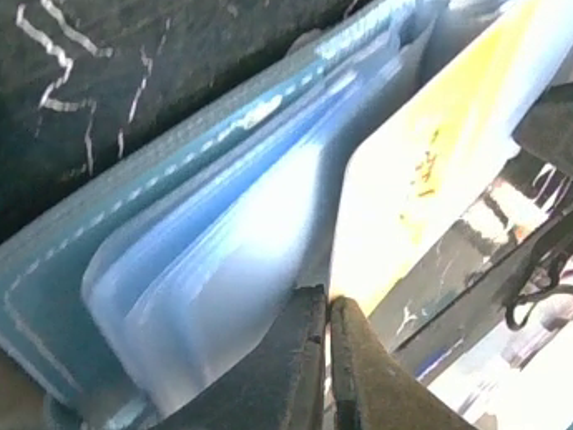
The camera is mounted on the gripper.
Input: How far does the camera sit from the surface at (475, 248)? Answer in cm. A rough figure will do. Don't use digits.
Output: twenty-nine centimetres
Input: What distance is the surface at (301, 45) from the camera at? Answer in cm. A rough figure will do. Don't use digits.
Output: eleven centimetres
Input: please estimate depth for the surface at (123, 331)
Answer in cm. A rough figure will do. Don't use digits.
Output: eleven centimetres
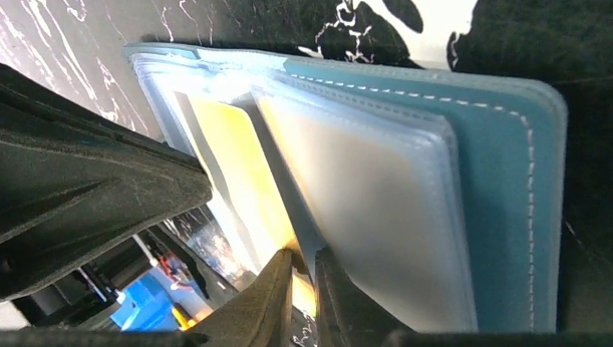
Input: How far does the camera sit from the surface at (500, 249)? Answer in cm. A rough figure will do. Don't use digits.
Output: eight centimetres
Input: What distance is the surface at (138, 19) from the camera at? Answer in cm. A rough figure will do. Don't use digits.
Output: fifteen centimetres
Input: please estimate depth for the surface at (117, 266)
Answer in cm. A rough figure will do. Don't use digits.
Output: forty-four centimetres
